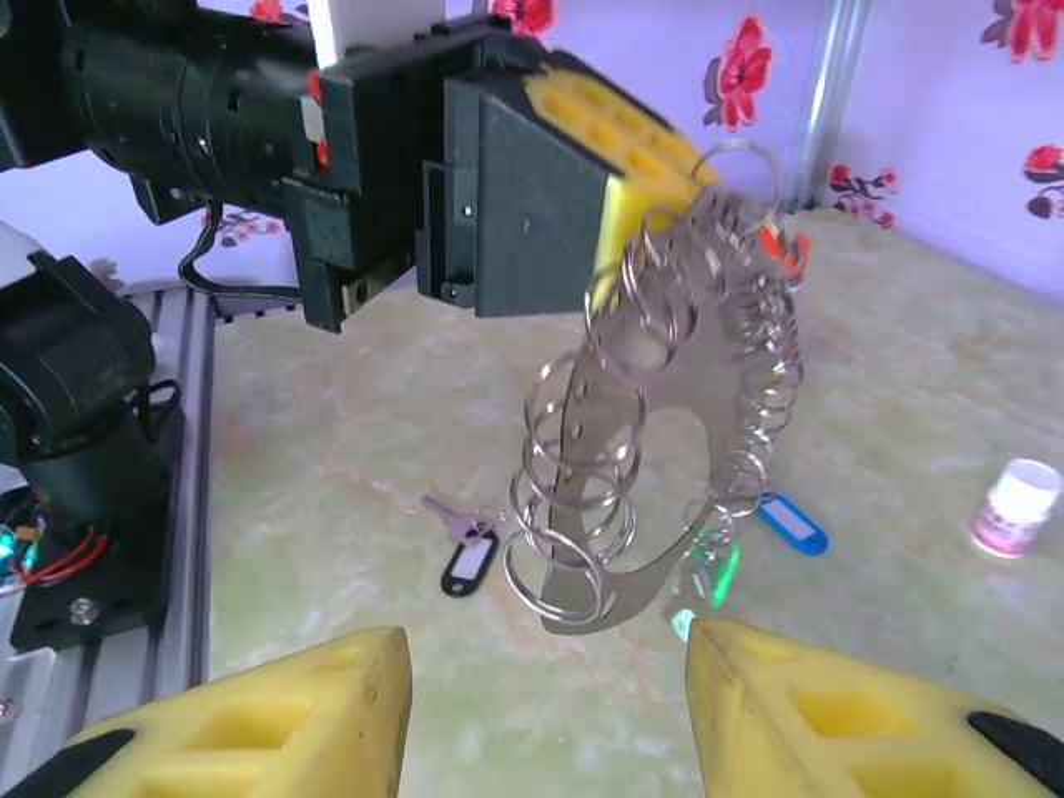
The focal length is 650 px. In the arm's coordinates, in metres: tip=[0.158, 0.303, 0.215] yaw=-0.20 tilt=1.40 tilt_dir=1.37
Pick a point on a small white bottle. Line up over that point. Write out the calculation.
Small white bottle: at (1021, 499)
Spot straight below the gripper: below the image
Offset right in the image ≈ 0.248 m
Offset up in the image ≈ 0.188 m
Image right, in the arm's axes = (cos(yaw), sin(yaw)) = (cos(-0.20), sin(-0.20)) = (0.980, -0.199)
Image up, in the arm's axes = (-sin(yaw), cos(yaw)) = (0.199, 0.980)
Move = offset right · image right + offset up · image up = 0.248 · (0.980, -0.199) + 0.188 · (0.199, 0.980) = (0.280, 0.135) m
Goal = tip + move = (0.158, 0.303) + (0.280, 0.135) = (0.438, 0.438) m
Distance to move = √(0.280² + 0.135²) = 0.311 m
Lined up before the move (within 0.02 m)? 0.311 ≥ 0.02, so no
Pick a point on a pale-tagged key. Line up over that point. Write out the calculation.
Pale-tagged key: at (467, 527)
Spot straight below the gripper: below the image
Offset right in the image ≈ -0.046 m
Offset up in the image ≈ 0.215 m
Image right, in the arm's axes = (cos(yaw), sin(yaw)) = (cos(-0.20), sin(-0.20)) = (0.980, -0.199)
Image up, in the arm's axes = (-sin(yaw), cos(yaw)) = (0.199, 0.980)
Move = offset right · image right + offset up · image up = -0.046 · (0.980, -0.199) + 0.215 · (0.199, 0.980) = (-0.002, 0.220) m
Goal = tip + move = (0.158, 0.303) + (-0.002, 0.220) = (0.156, 0.523) m
Distance to move = √((-0.002)² + 0.220²) = 0.220 m
Lined up before the move (within 0.02 m)? 0.220 ≥ 0.02, so no
